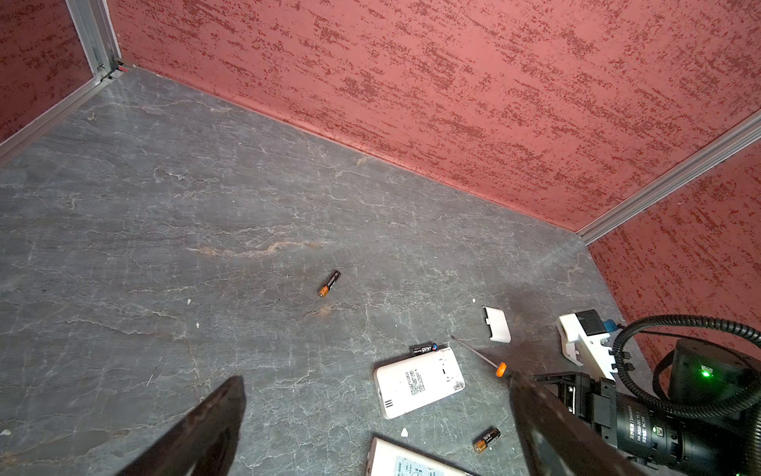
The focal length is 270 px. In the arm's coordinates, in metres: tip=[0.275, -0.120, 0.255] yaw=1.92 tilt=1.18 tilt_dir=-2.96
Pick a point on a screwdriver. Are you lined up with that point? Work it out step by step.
Screwdriver: pixel (500, 367)
Spot straight below the gripper: (280, 442)
Error right in the image ≈ 0.284 m
Error up in the image ≈ 0.084 m
Image right, in the arm's axes = (cos(yaw), sin(yaw)) = (cos(1.92), sin(1.92)) = (-0.342, 0.940)
Image up, in the arm's axes = (-sin(yaw), cos(yaw)) = (-0.940, -0.342)
Move = error right × image right + error up × image up = 0.284 × (-0.342, 0.940) + 0.084 × (-0.940, -0.342) = (-0.176, 0.238) m
Goal = tip + move = (0.275, -0.120) + (-0.176, 0.238) = (0.099, 0.118) m
Distance to move = √((-0.176)² + 0.238²) = 0.296 m
Lined up (within 0.02 m)? 0.296 ≥ 0.02, so no
